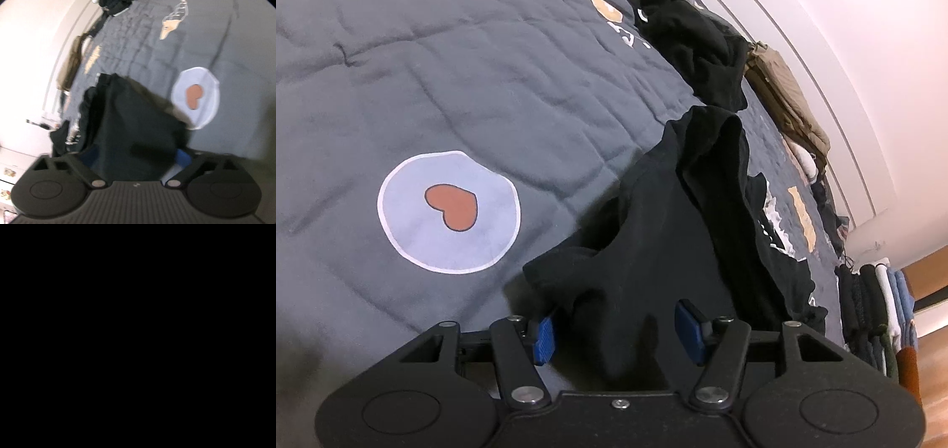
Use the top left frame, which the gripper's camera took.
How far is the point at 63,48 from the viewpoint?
1.269 m

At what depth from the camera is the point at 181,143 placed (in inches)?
4.73

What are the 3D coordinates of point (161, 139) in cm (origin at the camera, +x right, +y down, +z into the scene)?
(2.6, 2.5, 13.4)

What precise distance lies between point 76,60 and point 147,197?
4.666 ft

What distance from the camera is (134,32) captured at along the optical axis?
11.67 inches

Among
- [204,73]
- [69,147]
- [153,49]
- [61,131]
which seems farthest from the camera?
[61,131]

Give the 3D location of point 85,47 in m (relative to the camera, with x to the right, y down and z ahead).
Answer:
(-0.557, -0.741, 1.155)

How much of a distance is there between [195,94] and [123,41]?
318 mm

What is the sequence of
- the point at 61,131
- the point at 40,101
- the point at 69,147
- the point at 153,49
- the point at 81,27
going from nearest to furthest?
the point at 153,49 → the point at 69,147 → the point at 61,131 → the point at 81,27 → the point at 40,101

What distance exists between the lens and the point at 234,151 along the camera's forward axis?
0.080 metres

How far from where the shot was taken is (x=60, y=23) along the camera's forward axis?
3.557 feet

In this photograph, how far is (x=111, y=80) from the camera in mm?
243

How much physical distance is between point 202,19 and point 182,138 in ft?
0.543

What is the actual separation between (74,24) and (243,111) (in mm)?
1803

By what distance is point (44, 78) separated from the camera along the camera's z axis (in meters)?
1.355

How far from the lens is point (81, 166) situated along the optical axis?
0.239ft

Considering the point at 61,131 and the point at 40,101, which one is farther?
the point at 40,101

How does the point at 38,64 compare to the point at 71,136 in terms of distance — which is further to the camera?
the point at 38,64

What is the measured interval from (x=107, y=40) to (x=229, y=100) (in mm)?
590

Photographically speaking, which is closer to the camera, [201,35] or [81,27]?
[201,35]

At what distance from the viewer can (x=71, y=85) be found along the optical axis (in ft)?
4.104

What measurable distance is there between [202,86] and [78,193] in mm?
136

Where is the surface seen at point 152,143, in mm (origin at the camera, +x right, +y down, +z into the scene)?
(17, 31, 143)
